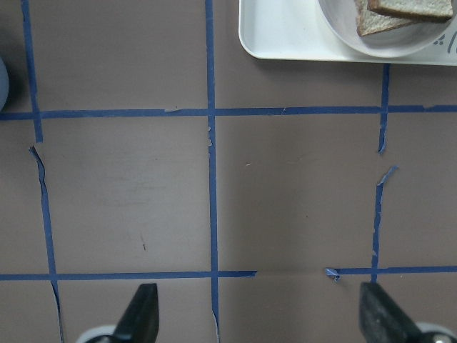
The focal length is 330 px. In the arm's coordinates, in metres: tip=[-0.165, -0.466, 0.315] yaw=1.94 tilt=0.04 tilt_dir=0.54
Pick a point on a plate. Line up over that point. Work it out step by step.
Plate: at (405, 41)
Where the gripper would land: (237, 181)
Gap right in the image ≈ 0.226 m
Gap up in the image ≈ 0.190 m
Image right, in the arm's axes = (cos(yaw), sin(yaw)) = (cos(1.94), sin(1.94)) = (-0.361, 0.933)
Image up, in the arm's axes = (-sin(yaw), cos(yaw)) = (-0.933, -0.361)
Move = gap right × image right + gap up × image up = 0.226 × (-0.361, 0.933) + 0.190 × (-0.933, -0.361) = (-0.259, 0.142) m
New position = tip + move = (-0.165, -0.466) + (-0.259, 0.142) = (-0.424, -0.324) m
Length of the move = √((-0.259)² + 0.142²) = 0.295 m
Lined up before the move (within 0.02 m)? 0.295 ≥ 0.02, so no
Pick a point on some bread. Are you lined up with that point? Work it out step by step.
Bread: at (437, 11)
Where the gripper would land: (237, 181)
Gap right in the image ≈ 0.242 m
Gap up in the image ≈ 0.216 m
Image right, in the arm's axes = (cos(yaw), sin(yaw)) = (cos(1.94), sin(1.94)) = (-0.361, 0.933)
Image up, in the arm's axes = (-sin(yaw), cos(yaw)) = (-0.933, -0.361)
Move = gap right × image right + gap up × image up = 0.242 × (-0.361, 0.933) + 0.216 × (-0.933, -0.361) = (-0.289, 0.148) m
New position = tip + move = (-0.165, -0.466) + (-0.289, 0.148) = (-0.454, -0.318) m
Length of the move = √((-0.289)² + 0.148²) = 0.325 m
Lined up (within 0.02 m)? 0.325 ≥ 0.02, so no
